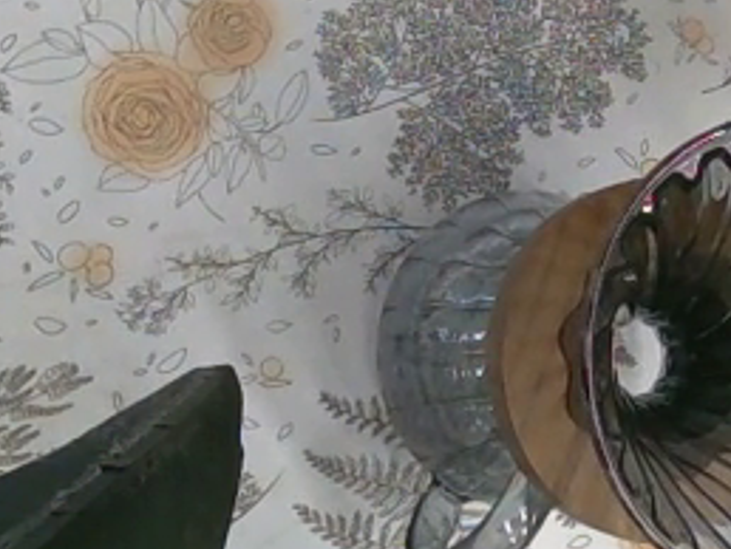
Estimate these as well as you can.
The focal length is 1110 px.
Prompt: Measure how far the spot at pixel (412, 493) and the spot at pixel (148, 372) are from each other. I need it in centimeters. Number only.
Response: 9.8

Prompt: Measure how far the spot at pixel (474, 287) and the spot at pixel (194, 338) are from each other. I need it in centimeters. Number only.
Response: 9.6

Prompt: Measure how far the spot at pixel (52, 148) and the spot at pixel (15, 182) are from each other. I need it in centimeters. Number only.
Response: 1.5

